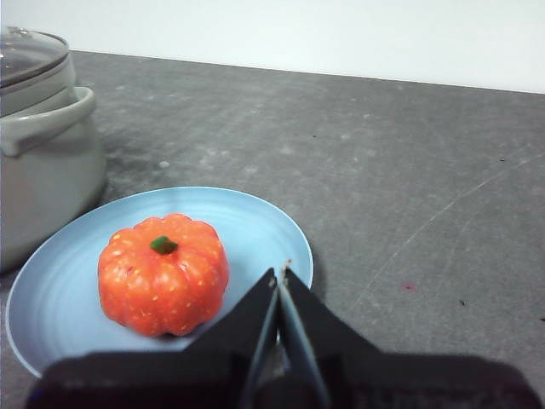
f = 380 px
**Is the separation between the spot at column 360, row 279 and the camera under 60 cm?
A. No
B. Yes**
B.

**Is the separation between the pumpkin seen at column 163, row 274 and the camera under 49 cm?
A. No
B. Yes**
B.

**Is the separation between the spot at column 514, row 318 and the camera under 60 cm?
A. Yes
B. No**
A.

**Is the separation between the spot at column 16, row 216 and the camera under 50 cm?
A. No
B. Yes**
B.

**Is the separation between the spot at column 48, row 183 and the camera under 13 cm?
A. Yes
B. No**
B.

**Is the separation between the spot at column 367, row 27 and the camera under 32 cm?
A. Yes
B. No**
B.

